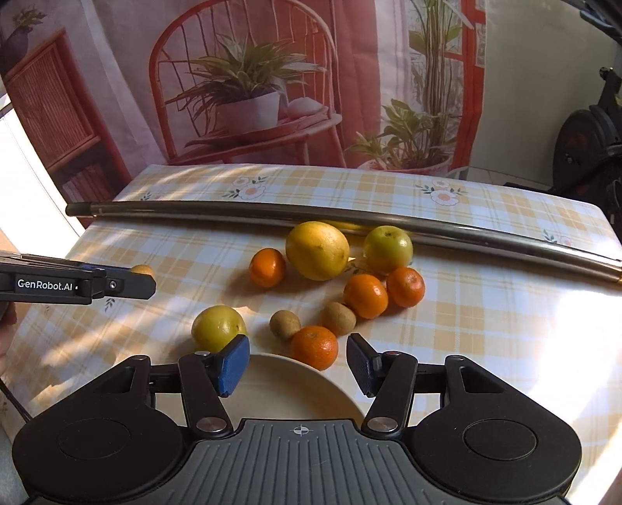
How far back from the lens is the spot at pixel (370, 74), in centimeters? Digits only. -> 57.0
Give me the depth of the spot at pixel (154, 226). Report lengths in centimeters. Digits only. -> 39.5
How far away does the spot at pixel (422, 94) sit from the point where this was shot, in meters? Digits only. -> 0.628
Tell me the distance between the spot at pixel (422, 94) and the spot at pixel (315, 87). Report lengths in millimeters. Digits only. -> 309
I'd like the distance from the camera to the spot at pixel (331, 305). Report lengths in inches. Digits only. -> 9.4
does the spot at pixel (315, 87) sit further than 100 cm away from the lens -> no
